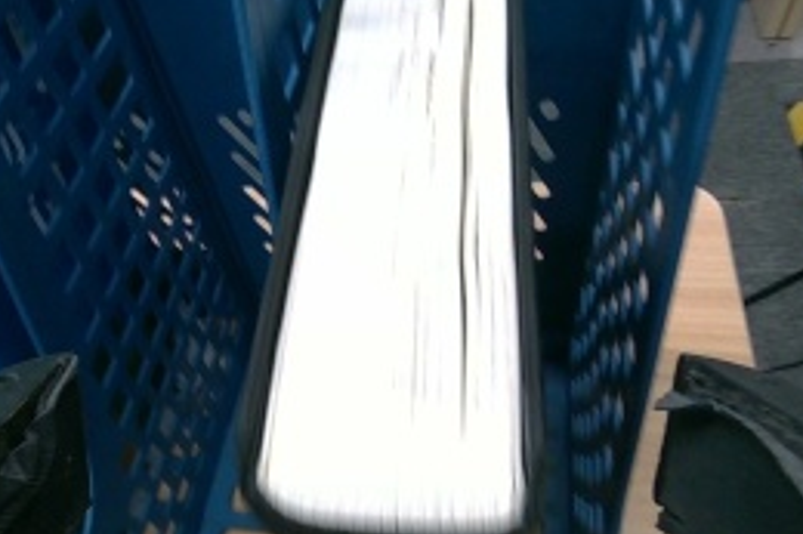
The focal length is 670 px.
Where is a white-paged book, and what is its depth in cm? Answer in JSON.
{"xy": [359, 375], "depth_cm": 9.8}
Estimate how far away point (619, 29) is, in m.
0.201
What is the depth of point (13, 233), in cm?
18.5
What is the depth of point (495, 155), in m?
0.119
